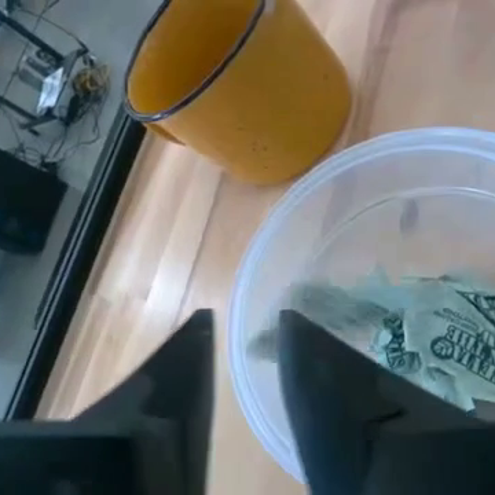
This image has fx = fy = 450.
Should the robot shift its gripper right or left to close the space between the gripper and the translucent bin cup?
Right.
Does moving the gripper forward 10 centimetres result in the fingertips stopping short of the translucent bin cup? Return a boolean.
False
